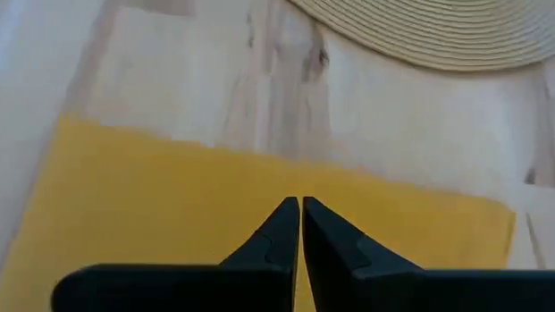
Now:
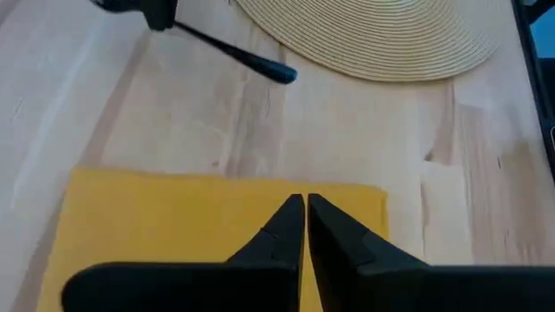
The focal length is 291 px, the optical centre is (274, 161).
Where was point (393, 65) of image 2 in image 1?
[469, 47]
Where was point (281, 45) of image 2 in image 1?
[316, 22]
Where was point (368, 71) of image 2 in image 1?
[438, 57]
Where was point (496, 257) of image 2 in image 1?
out of view
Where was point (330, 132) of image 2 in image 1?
[400, 152]
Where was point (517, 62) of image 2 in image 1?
out of view
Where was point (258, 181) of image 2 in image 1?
hidden
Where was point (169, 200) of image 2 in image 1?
hidden
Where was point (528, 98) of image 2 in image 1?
out of view
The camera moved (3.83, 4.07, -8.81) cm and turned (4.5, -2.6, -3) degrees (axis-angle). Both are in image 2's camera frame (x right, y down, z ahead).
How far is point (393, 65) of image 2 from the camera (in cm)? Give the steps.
Same point in image 1: (469, 47)
Lens distortion: small
Without the rotation = (469, 47) rotated by (-4.5, 2.6, 3) degrees = (488, 80)
Disparity in x = 488 - 393 = 95 px
Pixels from centre = 488 - 274 = 214 px
Depth = (focal length × move right - pixels from centre × move ahead) / disparity = (291 × 3.83 - 214 × (-8.81)) / 95 = (1114.53 - (-1885.34)) / 95 = 2999.87 / 95 = 31.6 cm
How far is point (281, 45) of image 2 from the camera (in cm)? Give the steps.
Same point in image 1: (316, 22)
Lens distortion: small
Without the rotation = (316, 22) rotated by (-4.5, 2.6, 3) degrees = (334, 51)
Disparity in x = 334 - 281 = 53 px
Pixels from centre = 334 - 274 = 60 px
Depth = (focal length × move right - pixels from centre × move ahead) / disparity = (291 × 3.83 - 60 × (-8.81)) / 53 = (1114.53 - (-528.6)) / 53 = 1643.13 / 53 = 31.0 cm
